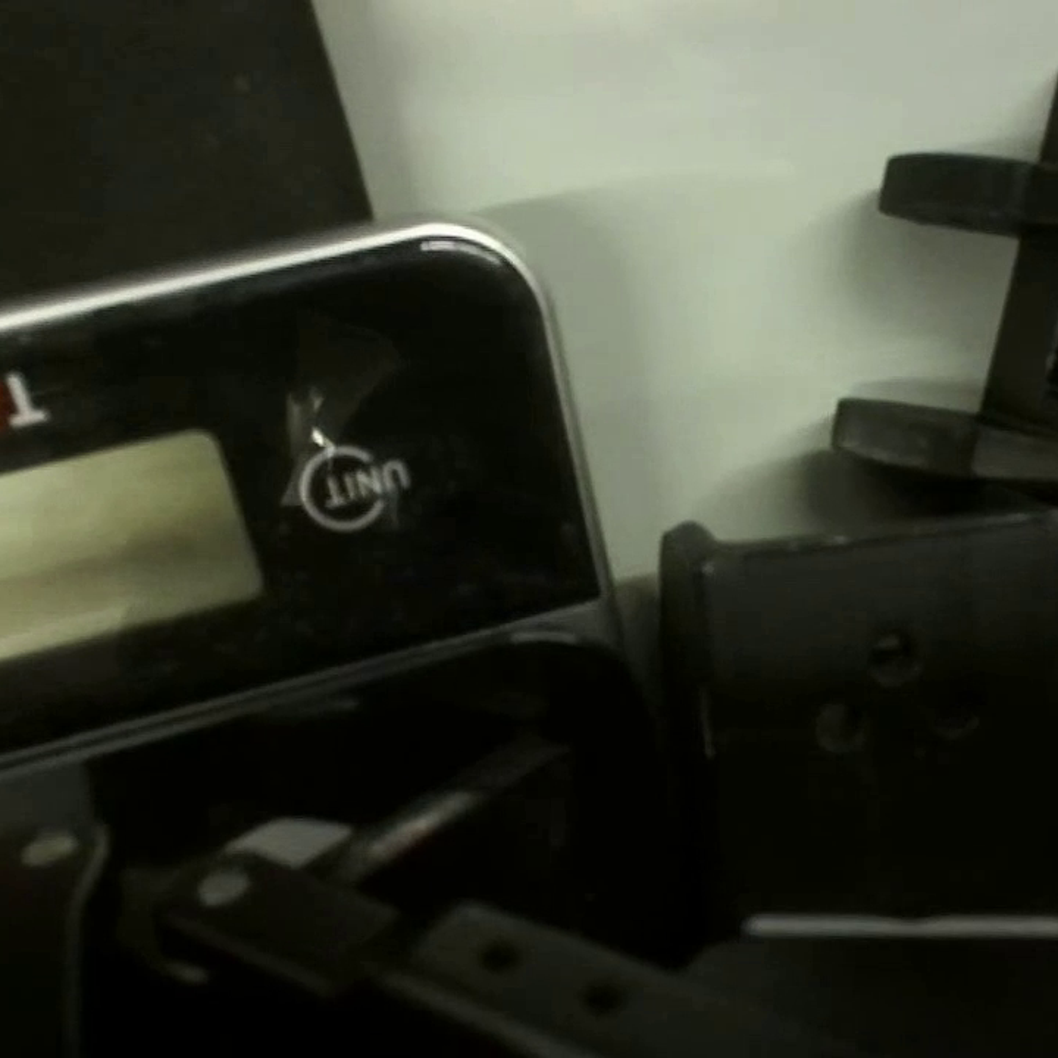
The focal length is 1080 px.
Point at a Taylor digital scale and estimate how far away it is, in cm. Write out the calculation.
Location: (47, 526)
Edge pixels: (21, 307), (126, 744)
Size in the image = sqrt((126 - 21)**2 + (744 - 307)**2) = 449 px
Actual size ~ 5.4 cm
Distance = focal length * actual size / size in the image = 1080 * 5.4 / 449 = 13.0 cm
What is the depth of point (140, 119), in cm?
13.2
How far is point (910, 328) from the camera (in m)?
0.163
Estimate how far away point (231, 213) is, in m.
0.136
